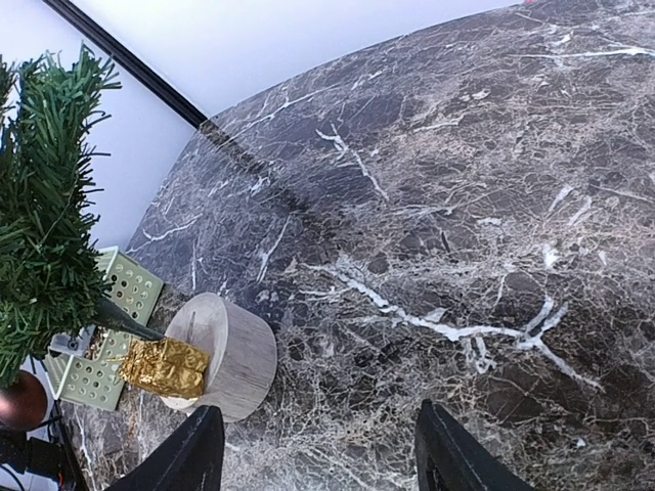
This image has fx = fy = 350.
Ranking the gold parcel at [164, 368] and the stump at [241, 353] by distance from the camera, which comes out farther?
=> The stump, I'd say.
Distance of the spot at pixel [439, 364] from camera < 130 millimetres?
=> No
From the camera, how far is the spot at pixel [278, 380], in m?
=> 0.240 metres or so.
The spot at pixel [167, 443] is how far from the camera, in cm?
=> 7.0 centimetres or so.
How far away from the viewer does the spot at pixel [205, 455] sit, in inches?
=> It's about 3.1 inches away.
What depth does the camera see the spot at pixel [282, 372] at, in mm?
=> That's 241 millimetres.
